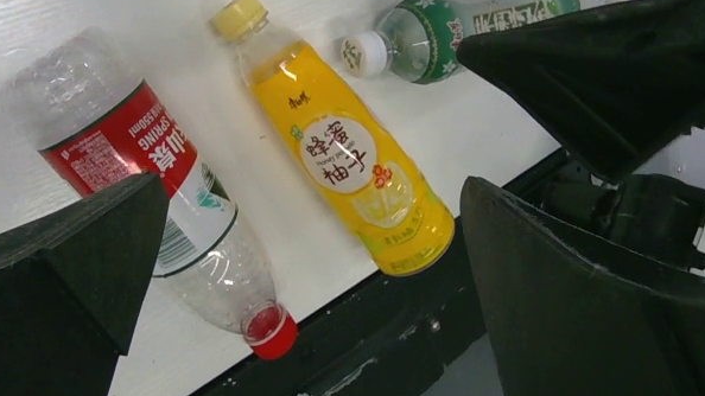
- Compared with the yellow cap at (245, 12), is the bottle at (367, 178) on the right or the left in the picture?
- Right
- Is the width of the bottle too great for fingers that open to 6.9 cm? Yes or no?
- No
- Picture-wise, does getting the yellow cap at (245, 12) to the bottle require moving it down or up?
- Down
